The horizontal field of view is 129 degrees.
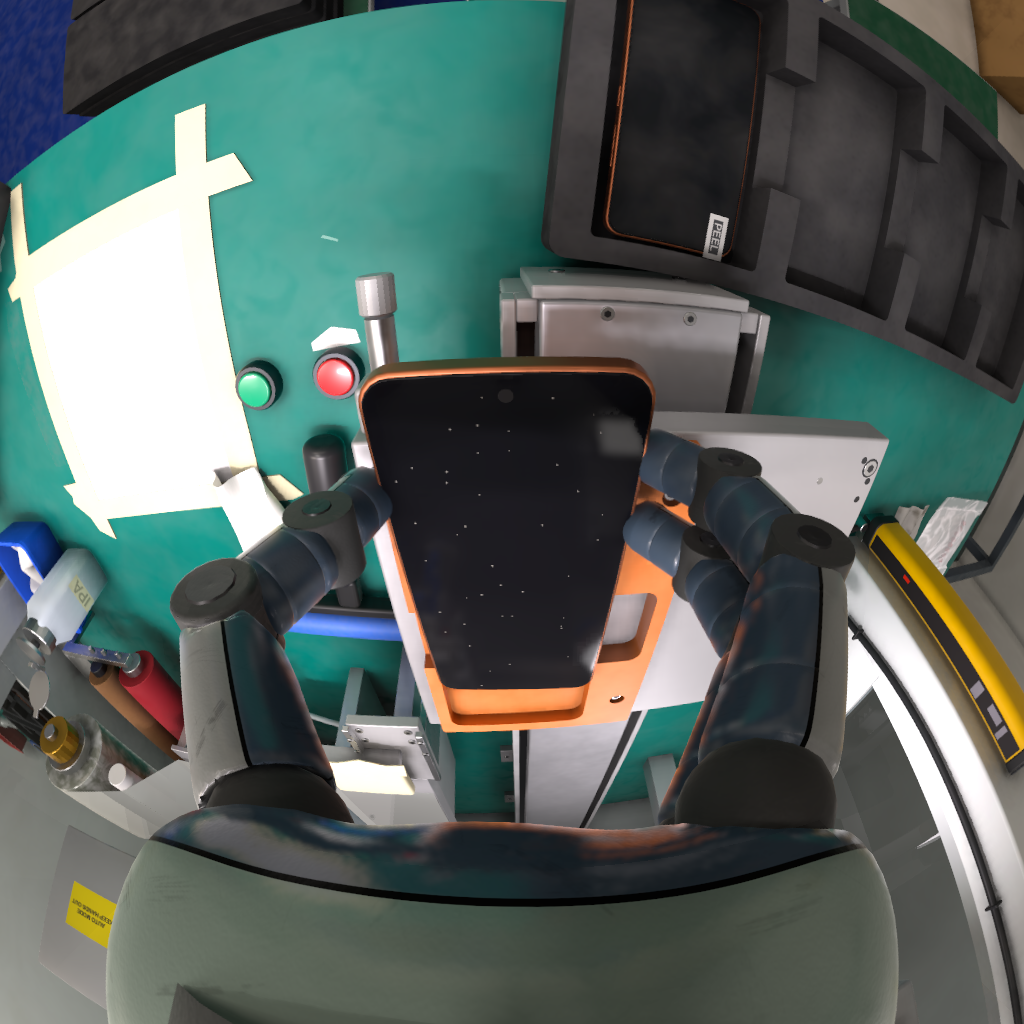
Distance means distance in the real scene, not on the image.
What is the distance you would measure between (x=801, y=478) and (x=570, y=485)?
0.359 ft

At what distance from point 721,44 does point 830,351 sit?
20.7 cm

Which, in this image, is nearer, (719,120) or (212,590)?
(212,590)

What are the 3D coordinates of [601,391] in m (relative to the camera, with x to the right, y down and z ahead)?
(0.021, -0.028, 0.101)

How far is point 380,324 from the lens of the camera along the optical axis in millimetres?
126

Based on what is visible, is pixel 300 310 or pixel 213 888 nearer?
pixel 213 888

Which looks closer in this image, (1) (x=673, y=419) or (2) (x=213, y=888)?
(2) (x=213, y=888)

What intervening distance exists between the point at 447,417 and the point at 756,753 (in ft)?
0.302

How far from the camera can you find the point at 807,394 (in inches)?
10.38

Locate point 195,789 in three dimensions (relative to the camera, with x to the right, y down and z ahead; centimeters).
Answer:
(-4.3, 3.8, 4.3)

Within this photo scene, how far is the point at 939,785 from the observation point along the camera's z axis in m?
0.184

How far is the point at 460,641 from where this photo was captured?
0.174 m

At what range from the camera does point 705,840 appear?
3.0 cm

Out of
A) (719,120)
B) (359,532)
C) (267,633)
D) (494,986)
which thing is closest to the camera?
(494,986)

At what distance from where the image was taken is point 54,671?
0.385m

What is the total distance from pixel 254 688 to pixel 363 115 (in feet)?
0.820

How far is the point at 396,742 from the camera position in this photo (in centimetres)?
27.4

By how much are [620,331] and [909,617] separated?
333mm

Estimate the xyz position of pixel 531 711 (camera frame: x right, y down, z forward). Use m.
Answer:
(0.011, 0.114, 0.244)

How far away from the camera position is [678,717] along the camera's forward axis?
20.70 inches

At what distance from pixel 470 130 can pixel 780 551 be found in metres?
0.230

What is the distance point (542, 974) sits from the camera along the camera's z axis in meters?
0.018

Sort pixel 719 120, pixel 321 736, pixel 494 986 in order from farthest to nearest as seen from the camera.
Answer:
pixel 321 736, pixel 719 120, pixel 494 986
